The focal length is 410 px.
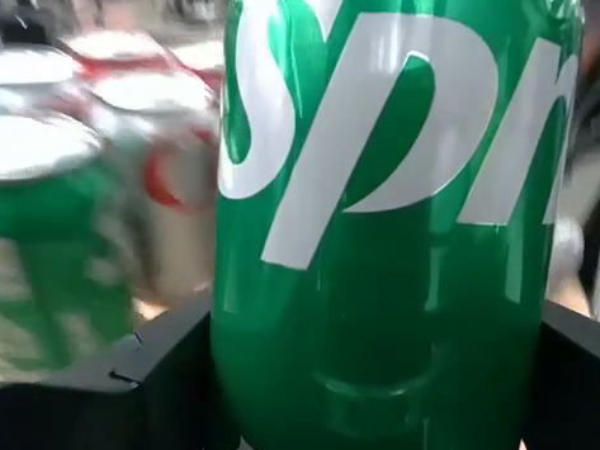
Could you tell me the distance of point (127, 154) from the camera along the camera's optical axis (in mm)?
193

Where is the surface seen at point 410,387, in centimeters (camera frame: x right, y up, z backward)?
(1.7, -2.5, -6.2)

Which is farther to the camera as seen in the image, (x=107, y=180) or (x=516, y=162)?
(x=107, y=180)

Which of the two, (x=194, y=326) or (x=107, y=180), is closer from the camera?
(x=194, y=326)

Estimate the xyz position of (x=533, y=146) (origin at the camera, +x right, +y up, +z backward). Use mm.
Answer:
(36, 12, -61)

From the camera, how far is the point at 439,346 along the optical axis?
6.2 centimetres

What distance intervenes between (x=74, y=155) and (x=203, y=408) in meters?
0.115

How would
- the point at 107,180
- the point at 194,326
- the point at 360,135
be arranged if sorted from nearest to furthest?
the point at 360,135 < the point at 194,326 < the point at 107,180

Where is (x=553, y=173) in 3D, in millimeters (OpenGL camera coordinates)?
(41, 8, -65)

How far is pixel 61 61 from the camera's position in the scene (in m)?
0.239

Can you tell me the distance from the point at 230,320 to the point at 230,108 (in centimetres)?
3.6

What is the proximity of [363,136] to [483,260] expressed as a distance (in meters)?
0.026

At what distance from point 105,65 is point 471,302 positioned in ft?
0.872

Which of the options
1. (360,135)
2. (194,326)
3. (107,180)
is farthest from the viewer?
(107,180)

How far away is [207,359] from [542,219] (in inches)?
2.73

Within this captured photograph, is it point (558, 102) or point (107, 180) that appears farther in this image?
point (107, 180)

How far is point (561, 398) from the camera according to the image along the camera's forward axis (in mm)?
70

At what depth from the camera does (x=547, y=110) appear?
0.201 ft

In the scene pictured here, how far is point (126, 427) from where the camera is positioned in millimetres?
58

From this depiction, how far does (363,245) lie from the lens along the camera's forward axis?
0.193 ft

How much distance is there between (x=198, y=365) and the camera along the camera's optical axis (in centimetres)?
8.0

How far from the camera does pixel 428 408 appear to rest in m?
0.063
